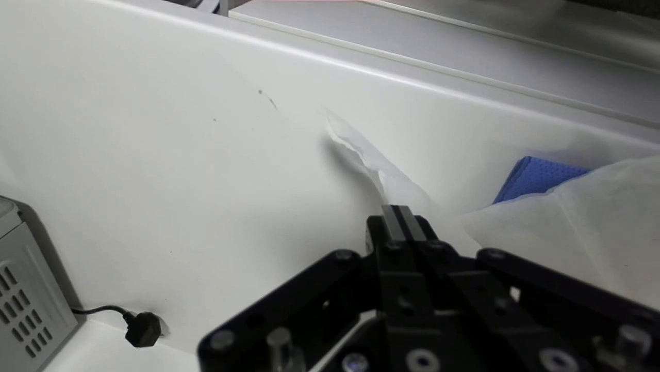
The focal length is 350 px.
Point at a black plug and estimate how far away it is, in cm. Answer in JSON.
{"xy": [143, 334], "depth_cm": 53.4}
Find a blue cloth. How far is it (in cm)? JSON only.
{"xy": [537, 174], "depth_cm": 25.5}
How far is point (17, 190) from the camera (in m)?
0.451
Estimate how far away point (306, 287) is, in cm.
10.5
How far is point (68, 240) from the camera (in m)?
0.493
